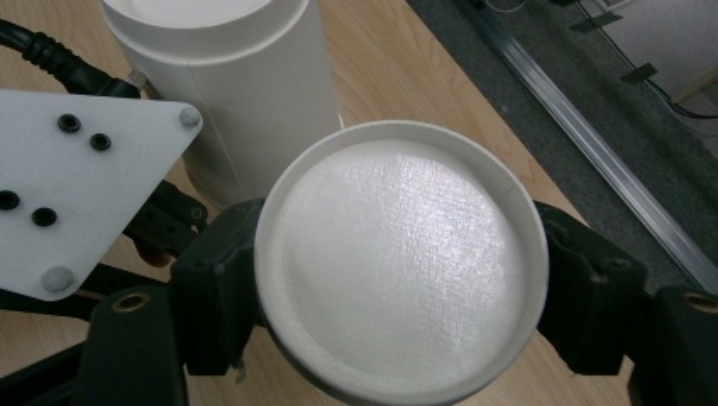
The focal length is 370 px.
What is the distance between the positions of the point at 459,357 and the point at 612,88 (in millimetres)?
1526

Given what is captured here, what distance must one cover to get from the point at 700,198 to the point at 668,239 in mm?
198

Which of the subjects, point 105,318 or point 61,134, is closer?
point 105,318

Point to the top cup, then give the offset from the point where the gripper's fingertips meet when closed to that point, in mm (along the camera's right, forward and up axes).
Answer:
(403, 261), offset (1, -31, -4)

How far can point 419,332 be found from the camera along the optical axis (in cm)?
7.5

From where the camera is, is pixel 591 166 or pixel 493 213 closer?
pixel 493 213

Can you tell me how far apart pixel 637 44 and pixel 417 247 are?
1.72 meters

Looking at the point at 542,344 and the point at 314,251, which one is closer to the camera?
the point at 314,251

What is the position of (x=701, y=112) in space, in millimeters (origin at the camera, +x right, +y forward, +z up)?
(1179, 1250, 314)

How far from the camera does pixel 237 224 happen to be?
0.08 m

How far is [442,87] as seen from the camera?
405mm

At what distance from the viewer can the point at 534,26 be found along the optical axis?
1.33m

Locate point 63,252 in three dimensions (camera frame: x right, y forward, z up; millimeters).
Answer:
(-67, 83, -11)

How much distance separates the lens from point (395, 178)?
0.286 feet

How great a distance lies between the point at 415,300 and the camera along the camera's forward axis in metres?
0.08

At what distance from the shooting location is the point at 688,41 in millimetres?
1361

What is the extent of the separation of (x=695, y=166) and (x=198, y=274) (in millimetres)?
1561

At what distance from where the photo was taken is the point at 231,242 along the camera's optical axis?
0.247 feet
